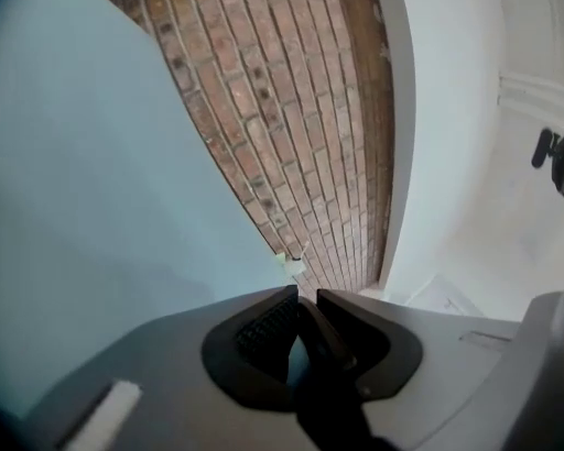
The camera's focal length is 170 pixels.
pixel (454, 211) camera range: 88 cm
pixel (162, 243) / pixel (438, 162) distance: 98 cm
distance pixel (419, 244) to pixel (237, 317): 137 cm
depth reading for pixel (264, 169): 52 cm
nearer item, pixel (162, 243) vs pixel (237, 317): Pixel (237, 317)
nearest pick (pixel (419, 244), pixel (438, 162)): Pixel (438, 162)
pixel (311, 90) z distance from camera: 40 cm
pixel (264, 169) → pixel (311, 90) length: 29 cm
